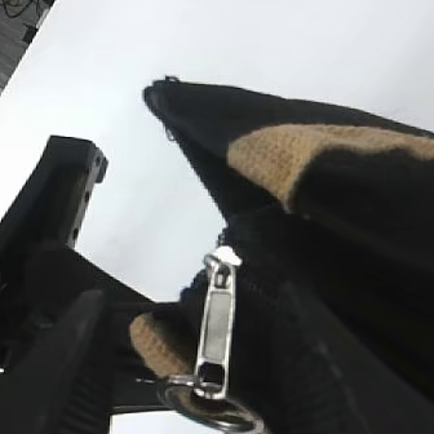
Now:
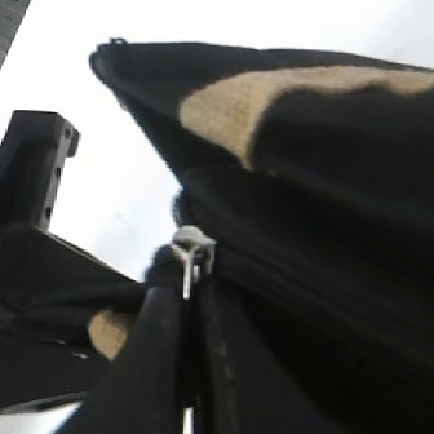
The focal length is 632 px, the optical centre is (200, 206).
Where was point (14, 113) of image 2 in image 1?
[51, 137]
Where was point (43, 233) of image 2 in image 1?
[74, 252]
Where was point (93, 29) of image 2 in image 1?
[102, 58]
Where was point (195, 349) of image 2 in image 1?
on the gripper
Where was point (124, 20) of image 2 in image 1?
[134, 53]
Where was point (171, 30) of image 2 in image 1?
[179, 67]
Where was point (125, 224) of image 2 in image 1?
[120, 247]
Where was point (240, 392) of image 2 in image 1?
on the gripper
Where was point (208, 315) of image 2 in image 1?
on the gripper
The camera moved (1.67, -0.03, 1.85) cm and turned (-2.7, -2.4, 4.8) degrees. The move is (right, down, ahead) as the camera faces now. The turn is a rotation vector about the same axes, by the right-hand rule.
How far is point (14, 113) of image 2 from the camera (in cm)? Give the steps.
Match in image 1: (51, 137)
Lens distortion: small
With the camera's turn undone = (51, 137) rotated by (2.7, 2.4, -4.8) degrees = (71, 119)
Shift in x = 71 − 14 = 57 px
Pixels from centre = 71 − 200 = -129 px
Depth = (focal length × move right − pixels from centre × move ahead) ÷ shift = (632 × 1.67 − (-129) × 1.85) ÷ 57 = (1055.44 − (-238.65)) ÷ 57 = 1294.09 ÷ 57 = 22.7 cm
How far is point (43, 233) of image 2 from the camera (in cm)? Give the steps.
Match in image 1: (74, 252)
Lens distortion: small
With the camera's turn undone = (74, 252) rotated by (2.7, 2.4, -4.8) degrees = (105, 231)
Shift in x = 105 − 43 = 62 px
Pixels from centre = 105 − 200 = -95 px
Depth = (focal length × move right − pixels from centre × move ahead) ÷ shift = (632 × 1.67 − (-95) × 1.85) ÷ 62 = (1055.44 − (-175.75)) ÷ 62 = 1231.19 ÷ 62 = 19.9 cm
